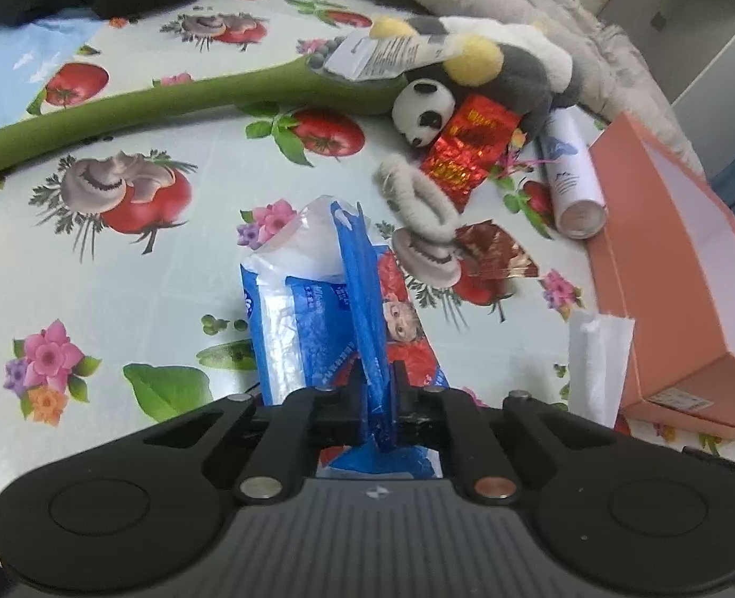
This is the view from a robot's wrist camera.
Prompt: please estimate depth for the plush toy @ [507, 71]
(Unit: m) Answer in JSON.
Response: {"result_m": 0.306}

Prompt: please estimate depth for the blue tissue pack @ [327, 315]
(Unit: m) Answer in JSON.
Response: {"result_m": 0.168}

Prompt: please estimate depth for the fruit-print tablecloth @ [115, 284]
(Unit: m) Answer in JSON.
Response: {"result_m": 0.201}

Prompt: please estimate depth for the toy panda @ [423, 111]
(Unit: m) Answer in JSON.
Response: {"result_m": 0.313}

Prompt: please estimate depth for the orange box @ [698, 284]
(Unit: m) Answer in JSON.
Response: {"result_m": 0.235}

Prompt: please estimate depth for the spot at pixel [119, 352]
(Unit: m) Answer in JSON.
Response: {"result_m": 0.185}

